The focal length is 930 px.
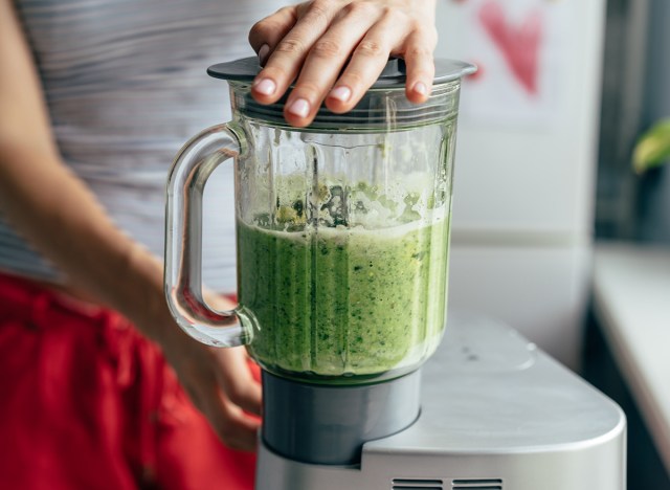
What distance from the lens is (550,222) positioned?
1.89m

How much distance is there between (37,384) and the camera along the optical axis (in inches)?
37.6

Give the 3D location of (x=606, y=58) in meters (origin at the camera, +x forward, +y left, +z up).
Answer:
(2.06, -0.60, 0.41)

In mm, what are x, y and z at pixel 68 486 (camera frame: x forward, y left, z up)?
(951, 271, -246)

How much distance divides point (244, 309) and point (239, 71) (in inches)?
6.1

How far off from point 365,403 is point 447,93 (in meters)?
0.21

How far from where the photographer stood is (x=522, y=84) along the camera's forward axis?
5.89 feet

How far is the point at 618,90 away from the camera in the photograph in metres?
2.08

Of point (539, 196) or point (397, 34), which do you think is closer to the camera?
point (397, 34)

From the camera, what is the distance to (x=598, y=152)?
211cm

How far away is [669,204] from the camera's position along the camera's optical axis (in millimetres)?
2014

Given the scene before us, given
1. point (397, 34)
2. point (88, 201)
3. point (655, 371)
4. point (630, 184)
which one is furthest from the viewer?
point (630, 184)

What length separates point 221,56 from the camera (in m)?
0.93

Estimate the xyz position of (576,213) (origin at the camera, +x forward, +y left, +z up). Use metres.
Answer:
(1.87, -0.48, 0.06)

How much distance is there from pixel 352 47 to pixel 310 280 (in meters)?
0.14

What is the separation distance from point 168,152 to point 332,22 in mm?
427

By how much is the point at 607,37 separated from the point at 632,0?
9 centimetres

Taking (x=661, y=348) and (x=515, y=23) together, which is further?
(x=515, y=23)

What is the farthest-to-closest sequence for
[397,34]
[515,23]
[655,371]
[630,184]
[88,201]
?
1. [630,184]
2. [515,23]
3. [655,371]
4. [88,201]
5. [397,34]

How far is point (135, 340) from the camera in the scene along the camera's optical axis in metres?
0.97

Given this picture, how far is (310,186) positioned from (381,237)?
52 millimetres

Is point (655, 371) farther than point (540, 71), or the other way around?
point (540, 71)

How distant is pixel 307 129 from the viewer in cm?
55
